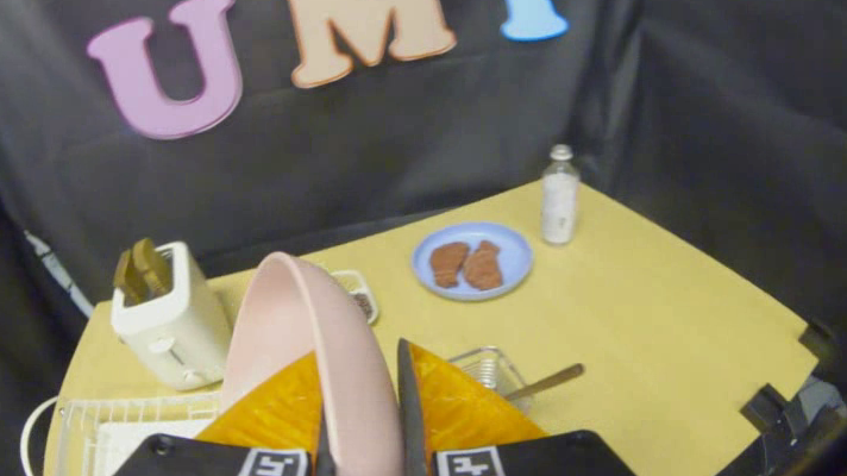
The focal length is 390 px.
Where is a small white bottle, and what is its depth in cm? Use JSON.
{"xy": [559, 180], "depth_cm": 60.1}
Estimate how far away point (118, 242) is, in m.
0.790
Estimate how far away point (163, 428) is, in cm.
37.1
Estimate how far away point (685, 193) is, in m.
0.918
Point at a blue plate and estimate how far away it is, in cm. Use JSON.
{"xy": [475, 231], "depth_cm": 72.6}
